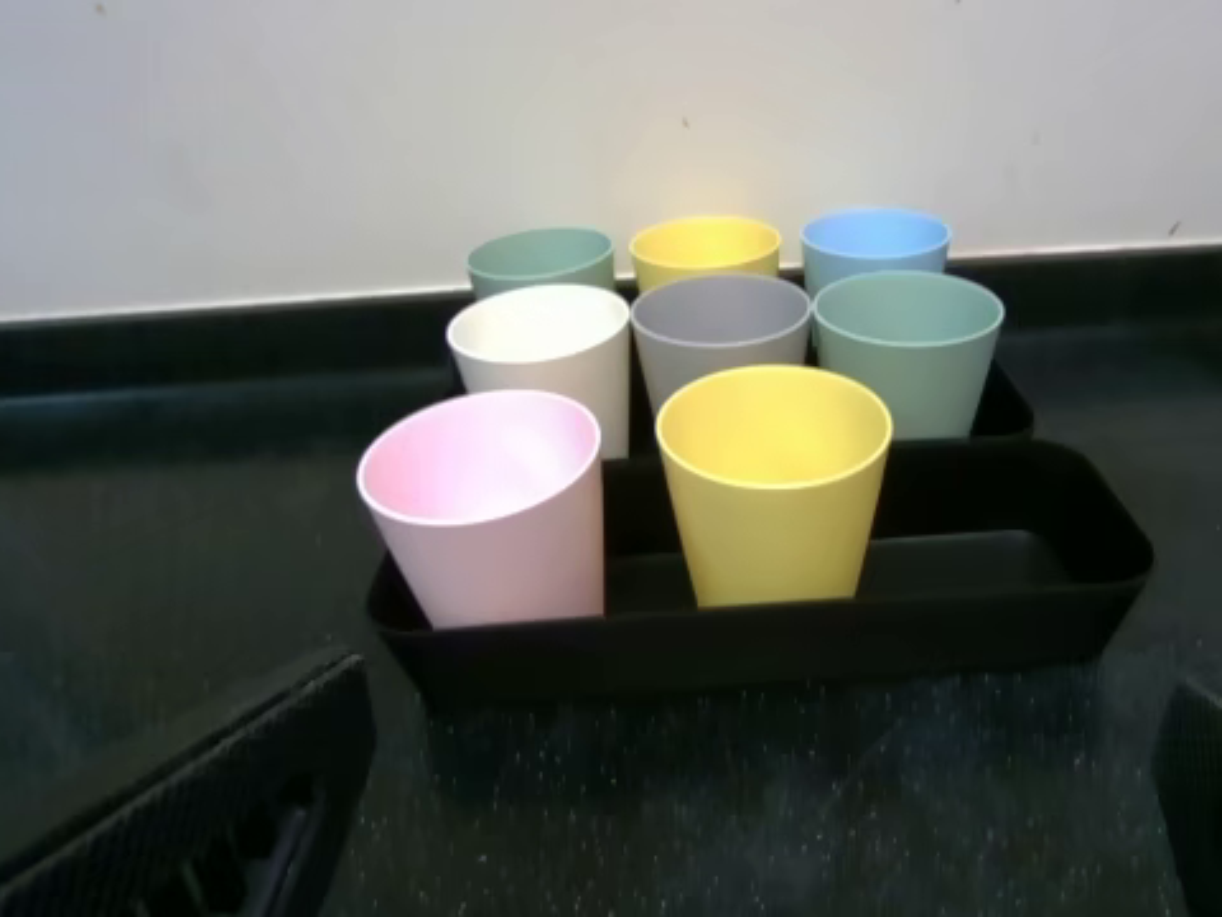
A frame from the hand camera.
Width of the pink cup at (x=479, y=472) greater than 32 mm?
yes
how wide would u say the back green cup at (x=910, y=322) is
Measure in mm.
67 mm
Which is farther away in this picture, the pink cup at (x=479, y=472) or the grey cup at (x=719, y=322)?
the grey cup
